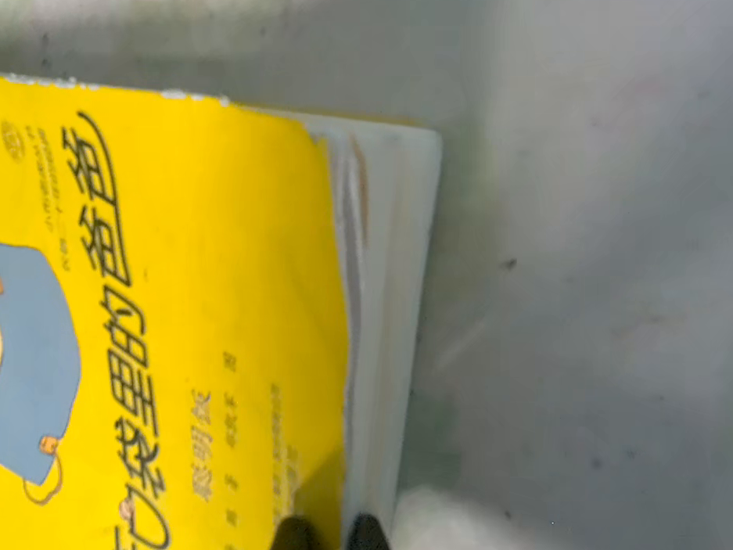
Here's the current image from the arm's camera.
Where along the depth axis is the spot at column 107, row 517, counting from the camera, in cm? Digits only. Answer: 12.3
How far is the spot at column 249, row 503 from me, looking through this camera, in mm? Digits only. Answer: 98
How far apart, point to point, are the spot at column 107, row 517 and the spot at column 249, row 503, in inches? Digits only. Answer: 1.9
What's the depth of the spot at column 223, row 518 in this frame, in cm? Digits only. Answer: 10.3
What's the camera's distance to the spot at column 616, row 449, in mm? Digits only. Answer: 93
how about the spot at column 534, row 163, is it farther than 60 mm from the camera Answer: Yes
